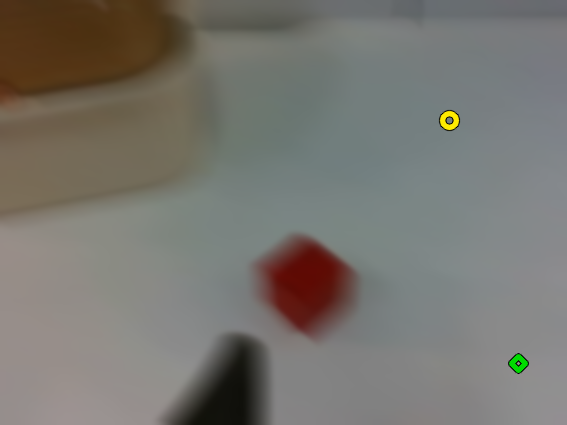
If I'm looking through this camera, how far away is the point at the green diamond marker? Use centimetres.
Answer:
40.1
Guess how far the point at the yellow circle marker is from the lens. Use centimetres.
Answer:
58.5
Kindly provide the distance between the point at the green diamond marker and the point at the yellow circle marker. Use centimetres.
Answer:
28.3
